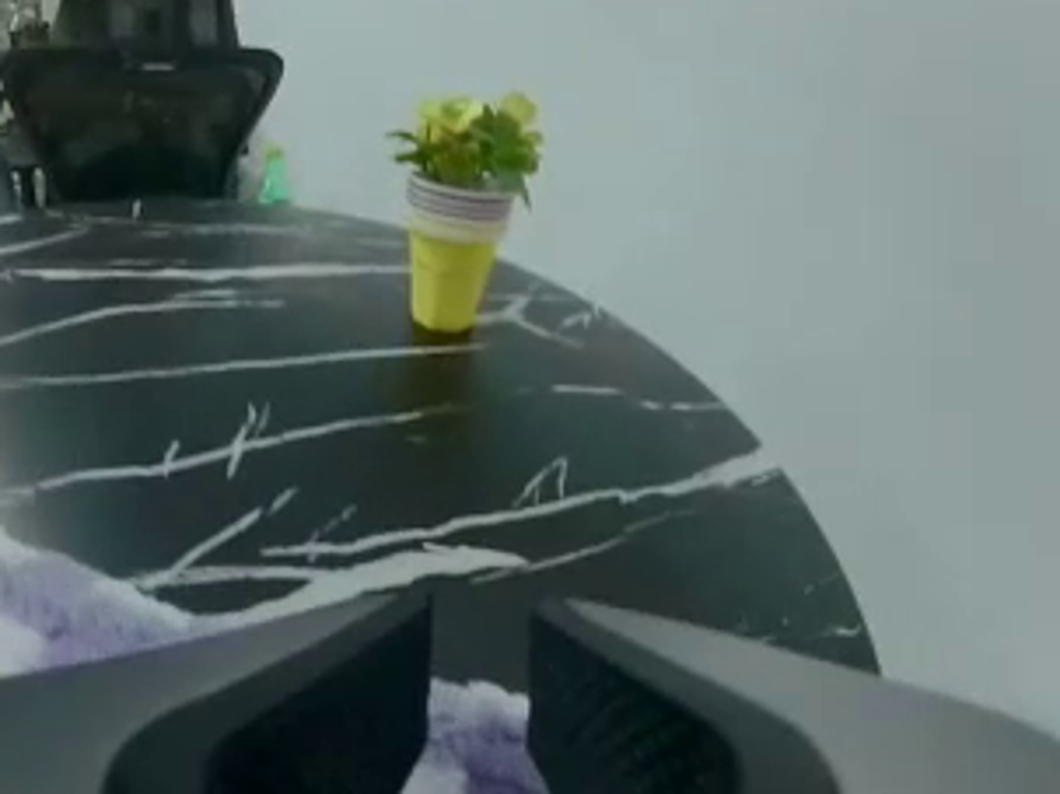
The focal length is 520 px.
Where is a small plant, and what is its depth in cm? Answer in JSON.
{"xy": [463, 141], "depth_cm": 33.4}
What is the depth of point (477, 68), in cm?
81.2
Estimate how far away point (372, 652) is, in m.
0.085
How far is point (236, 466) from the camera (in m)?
0.230
